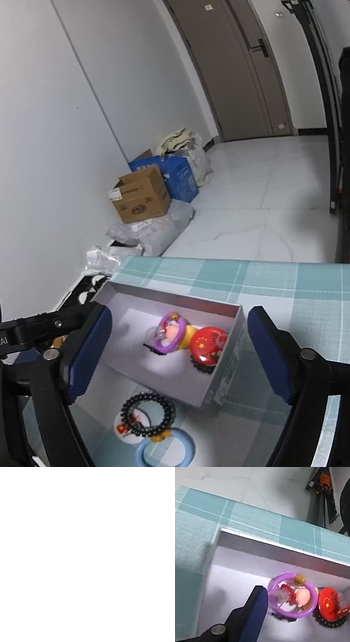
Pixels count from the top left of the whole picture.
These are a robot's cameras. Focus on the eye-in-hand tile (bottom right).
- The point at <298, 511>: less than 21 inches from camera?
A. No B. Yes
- A. No
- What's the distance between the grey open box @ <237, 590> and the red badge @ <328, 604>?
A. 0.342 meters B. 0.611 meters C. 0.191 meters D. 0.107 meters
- D. 0.107 meters
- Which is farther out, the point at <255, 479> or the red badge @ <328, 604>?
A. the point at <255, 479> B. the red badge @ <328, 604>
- A. the point at <255, 479>
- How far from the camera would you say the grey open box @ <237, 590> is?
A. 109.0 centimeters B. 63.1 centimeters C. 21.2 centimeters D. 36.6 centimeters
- C. 21.2 centimeters
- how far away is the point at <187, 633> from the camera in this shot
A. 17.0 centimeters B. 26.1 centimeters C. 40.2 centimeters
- A. 17.0 centimeters
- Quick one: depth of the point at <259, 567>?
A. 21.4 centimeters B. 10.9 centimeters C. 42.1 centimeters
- A. 21.4 centimeters
